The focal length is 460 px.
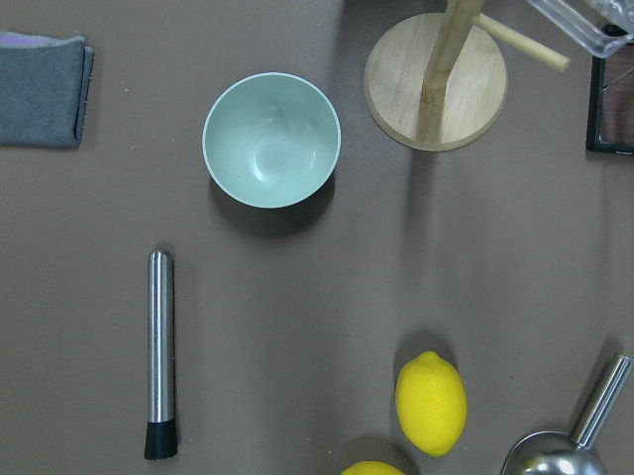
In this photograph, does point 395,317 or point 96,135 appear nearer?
point 395,317

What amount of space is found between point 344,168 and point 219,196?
13.8cm

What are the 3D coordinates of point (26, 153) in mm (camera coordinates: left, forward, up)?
(330, 516, 93)

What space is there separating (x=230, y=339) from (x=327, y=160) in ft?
0.69

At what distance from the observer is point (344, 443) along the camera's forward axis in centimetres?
45.8

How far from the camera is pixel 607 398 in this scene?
0.43 metres

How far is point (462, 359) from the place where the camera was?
460 mm

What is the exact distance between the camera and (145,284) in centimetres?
49.0

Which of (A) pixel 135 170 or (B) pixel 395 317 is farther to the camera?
(A) pixel 135 170

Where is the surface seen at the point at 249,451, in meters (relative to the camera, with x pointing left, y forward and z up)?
(0.070, 0.464, -0.219)

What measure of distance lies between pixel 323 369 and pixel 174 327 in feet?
0.53

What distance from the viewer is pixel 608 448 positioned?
44.0cm

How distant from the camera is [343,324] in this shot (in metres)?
0.47

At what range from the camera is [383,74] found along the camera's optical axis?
48.6 centimetres

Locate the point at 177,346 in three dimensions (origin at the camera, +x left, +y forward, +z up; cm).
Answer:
(14.7, 48.1, -11.7)

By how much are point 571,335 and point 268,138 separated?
36.9 centimetres

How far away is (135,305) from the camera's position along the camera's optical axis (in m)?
0.49

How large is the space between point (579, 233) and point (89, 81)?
0.56 metres

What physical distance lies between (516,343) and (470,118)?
9.24 inches

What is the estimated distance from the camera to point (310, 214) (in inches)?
19.16

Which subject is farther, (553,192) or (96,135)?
(96,135)
